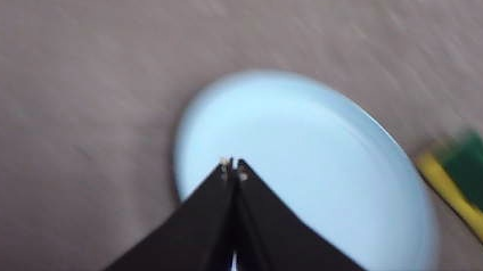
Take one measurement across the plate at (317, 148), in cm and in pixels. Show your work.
True size ≈ 20.7 cm
Opposite edges: (184, 114), (432, 211)
Apparent size = √((432 - 184)² + (211 - 114)²) = 266 px
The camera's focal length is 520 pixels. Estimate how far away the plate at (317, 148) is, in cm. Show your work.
Distance from the camera = focal length × true size / apparent size = 520 × 20.7 / 266 = 40.5 cm
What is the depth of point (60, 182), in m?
0.326
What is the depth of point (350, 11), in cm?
58.8
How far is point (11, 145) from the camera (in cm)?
33.0
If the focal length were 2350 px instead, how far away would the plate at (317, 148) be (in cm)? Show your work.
Distance from the camera = focal length × true size / apparent size = 2350 × 20.7 / 266 = 182.9 cm
